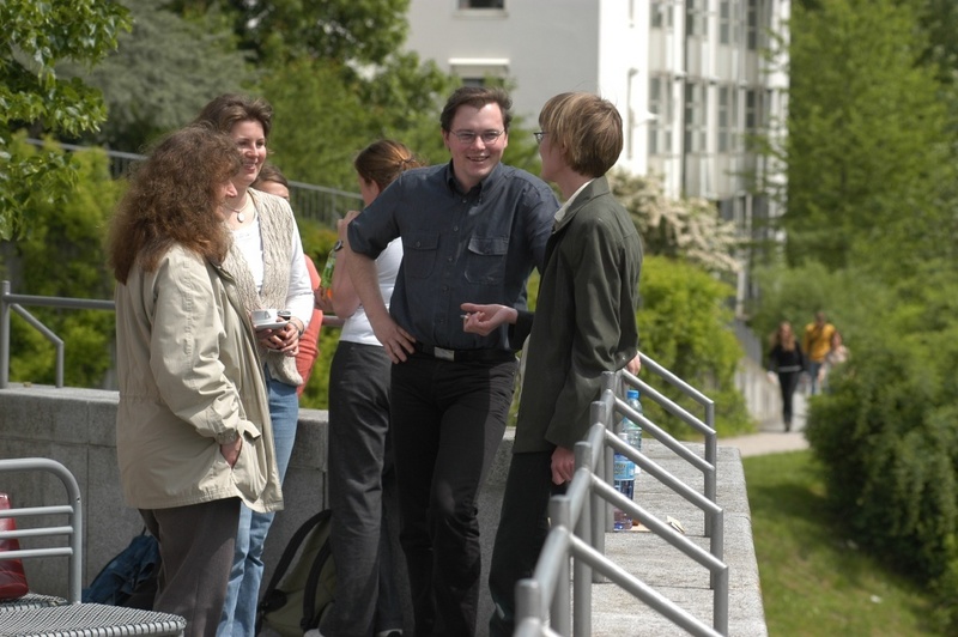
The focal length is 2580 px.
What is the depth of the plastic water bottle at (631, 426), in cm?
976.7
